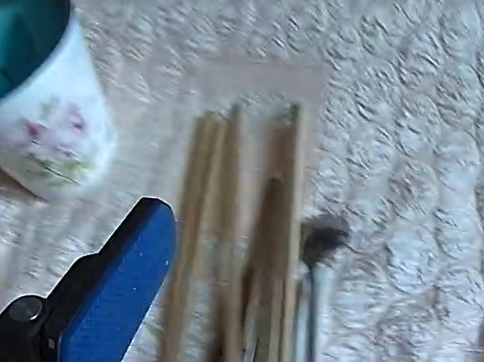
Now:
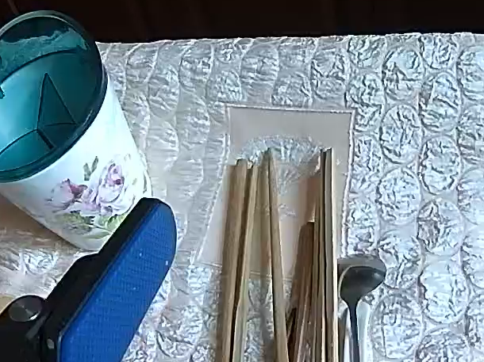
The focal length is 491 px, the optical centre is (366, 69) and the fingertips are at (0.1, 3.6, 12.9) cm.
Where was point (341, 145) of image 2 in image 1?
[314, 100]
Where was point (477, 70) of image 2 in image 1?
[461, 28]
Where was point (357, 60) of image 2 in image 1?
[335, 12]
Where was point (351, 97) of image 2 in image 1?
[327, 50]
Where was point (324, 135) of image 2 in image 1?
[297, 89]
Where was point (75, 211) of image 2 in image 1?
[32, 153]
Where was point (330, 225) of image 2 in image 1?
[296, 183]
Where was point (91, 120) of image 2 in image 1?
[54, 57]
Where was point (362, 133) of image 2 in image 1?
[336, 88]
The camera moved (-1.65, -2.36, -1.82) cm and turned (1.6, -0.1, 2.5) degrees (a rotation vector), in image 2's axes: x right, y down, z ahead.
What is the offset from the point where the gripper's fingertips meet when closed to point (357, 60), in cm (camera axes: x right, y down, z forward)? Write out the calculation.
Same point in image 1: (335, 12)
Lens distortion: small
Without the rotation = (335, 12) rotated by (-1.6, 0.1, -2.5) degrees = (334, 27)
Parallax in y = 27 − 60 = -33 px
Pixels from centre = 27 − 69 = -42 px
Depth = (focal length × move down − pixels from centre × move ahead) / parallax = (491 × (-2.36) − (-42) × (-1.82)) / (-33) = (-1158.76 − 76.44) / (-33) = -1235.2 / (-33) = 37.4 cm
Right of the camera = (x − centre x) × depth / focal length = (357 − 366) × 37.4 / 491 = -0.7 cm
Down from the camera = (y − centre y) × depth / focal length = (60 − 69) × 37.4 / 491 = -0.7 cm
From the fingertips = (right, down, depth) − fingertips = (-0.7, -0.7, 37.4) − (0.1, 3.6, 12.9) = (-0.8, -4.3, 24.5) cm
Between the fingers? no
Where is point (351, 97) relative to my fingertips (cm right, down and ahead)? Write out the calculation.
Same point in image 1: (327, 50)
Lens distortion: small
Without the rotation = (327, 50) rotated by (-1.6, 0.1, -2.5) degrees = (327, 65)
Parallax in y = 65 − 97 = -32 px
Pixels from centre = 65 − 69 = -4 px
Depth = (focal length × move down − pixels from centre × move ahead) / parallax = (491 × (-2.36) − (-4) × (-1.82)) / (-32) = (-1158.76 − 7.28) / (-32) = -1166.04 / (-32) = 36.4 cm
Right of the camera = (x − centre x) × depth / focal length = (351 − 366) × 36.4 / 491 = -1.1 cm
Down from the camera = (y − centre y) × depth / focal length = (97 − 69) × 36.4 / 491 = 2.1 cm
From the fingertips = (right, down, depth) − fingertips = (-1.1, 2.1, 36.4) − (0.1, 3.6, 12.9) = (-1.2, -1.5, 23.5) cm
Between the fingers? no
